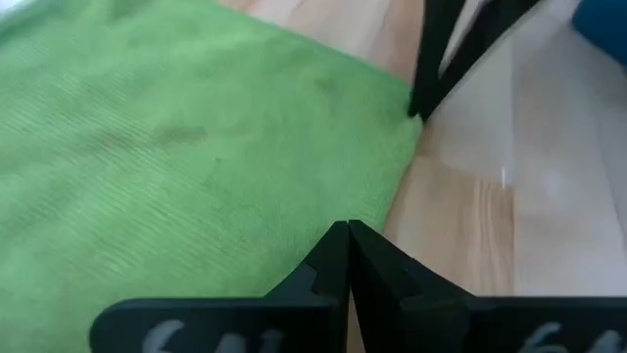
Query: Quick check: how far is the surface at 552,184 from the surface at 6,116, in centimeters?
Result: 22.4 cm
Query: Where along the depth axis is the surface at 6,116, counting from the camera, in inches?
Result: 4.8 in
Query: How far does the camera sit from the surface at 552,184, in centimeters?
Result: 13.7 cm
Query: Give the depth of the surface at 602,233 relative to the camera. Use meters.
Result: 0.126 m
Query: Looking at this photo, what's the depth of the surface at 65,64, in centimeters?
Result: 13.8 cm
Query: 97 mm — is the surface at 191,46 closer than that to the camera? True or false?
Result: False
